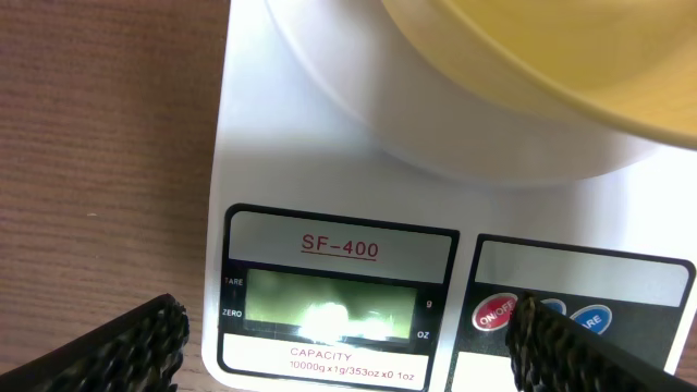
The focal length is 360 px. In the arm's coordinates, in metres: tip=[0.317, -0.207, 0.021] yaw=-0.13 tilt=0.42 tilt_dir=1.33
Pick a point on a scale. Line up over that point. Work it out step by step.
Scale: pixel (376, 259)
Going straight down, the gripper lands at: (346, 307)
Error right in the picture ≈ 0.009 m
Error up in the picture ≈ 0.015 m
Picture right, in the arm's axes = (cos(yaw), sin(yaw)) = (cos(-0.13), sin(-0.13)) = (0.992, -0.130)
Picture up, in the arm's axes = (-sin(yaw), cos(yaw)) = (0.130, 0.992)
Move = error right * picture right + error up * picture up = 0.009 * (0.992, -0.130) + 0.015 * (0.130, 0.992) = (0.011, 0.014) m
Goal = tip + move = (0.317, -0.207) + (0.011, 0.014) = (0.328, -0.193) m
Distance to move = sqrt(0.011^2 + 0.014^2) = 0.018 m
Already lined up (within 0.02 m)? 0.018 < 0.02, so yes
